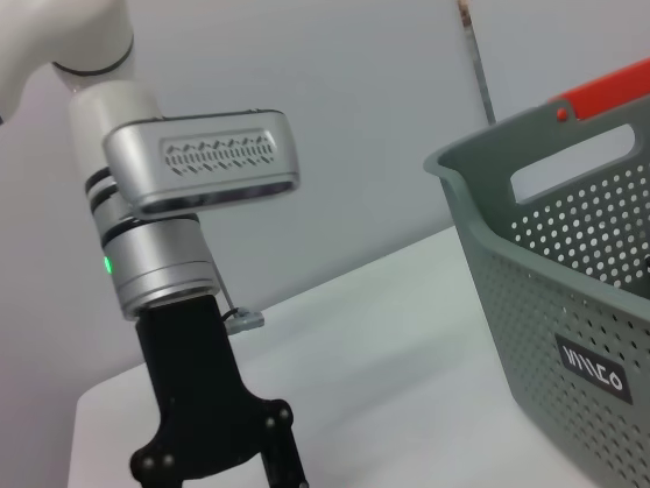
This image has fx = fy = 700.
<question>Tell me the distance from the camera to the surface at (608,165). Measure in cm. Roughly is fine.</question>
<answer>Looking through the camera, the surface at (608,165) is about 52 cm away.</answer>
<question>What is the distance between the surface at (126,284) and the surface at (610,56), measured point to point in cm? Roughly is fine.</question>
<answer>A straight line from the surface at (126,284) to the surface at (610,56) would be 55 cm long.</answer>
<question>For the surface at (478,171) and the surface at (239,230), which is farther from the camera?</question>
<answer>Of the surface at (478,171) and the surface at (239,230), the one with the larger depth is the surface at (239,230).</answer>
